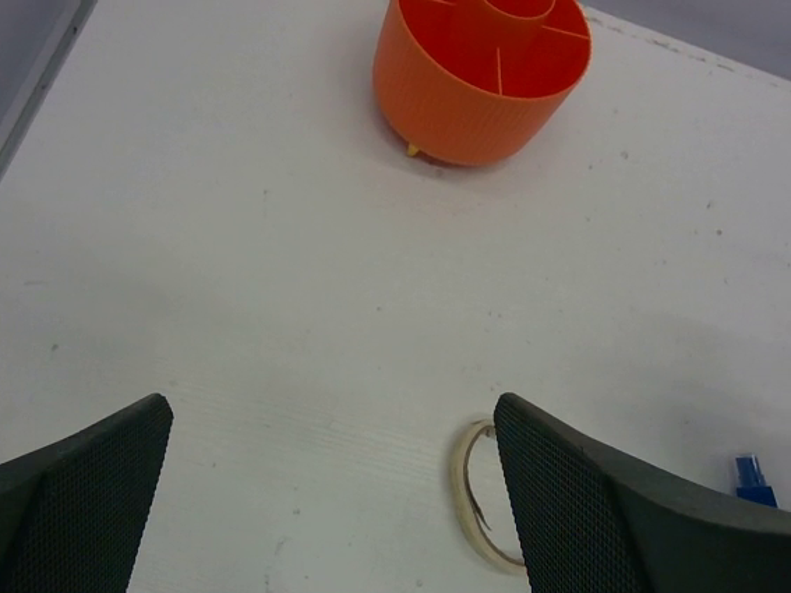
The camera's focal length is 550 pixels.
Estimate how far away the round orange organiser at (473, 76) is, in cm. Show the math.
Actual size: about 14.5 cm
Opposite edges: (374, 83), (576, 83)
Apparent size = 576 - 374 = 202 px
Distance = focal length * actual size / apparent size = 550 * 14.5 / 202 = 39.5 cm
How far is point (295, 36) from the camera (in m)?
0.457
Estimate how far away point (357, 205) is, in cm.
42.2
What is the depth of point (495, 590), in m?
0.360
